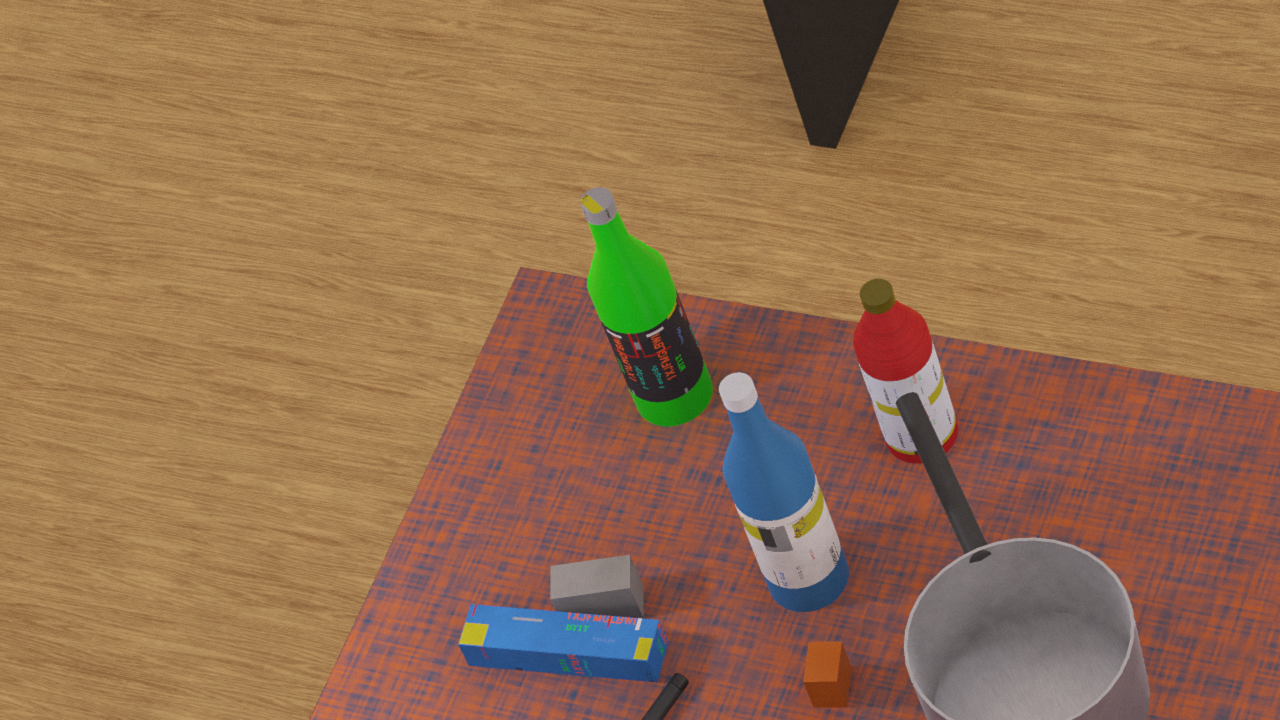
open gripper how much for the bottle near (x=780, y=504)?
0.07 m.
How far should the jaws open to grab the block near (x=598, y=587)?
0.05 m.
The block near (x=598, y=587) length?
0.08 m.
